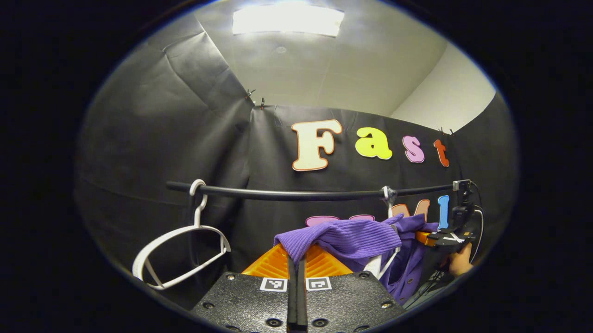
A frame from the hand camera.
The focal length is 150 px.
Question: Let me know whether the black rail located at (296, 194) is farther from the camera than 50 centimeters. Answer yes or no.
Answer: no

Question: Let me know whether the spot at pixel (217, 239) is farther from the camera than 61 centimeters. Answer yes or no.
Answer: no

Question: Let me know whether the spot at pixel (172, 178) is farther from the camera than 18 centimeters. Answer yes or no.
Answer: yes

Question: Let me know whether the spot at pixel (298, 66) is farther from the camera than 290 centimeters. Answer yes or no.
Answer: no

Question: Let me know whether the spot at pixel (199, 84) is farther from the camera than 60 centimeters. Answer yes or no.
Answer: no

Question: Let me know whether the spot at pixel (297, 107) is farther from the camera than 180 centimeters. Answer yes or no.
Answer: no

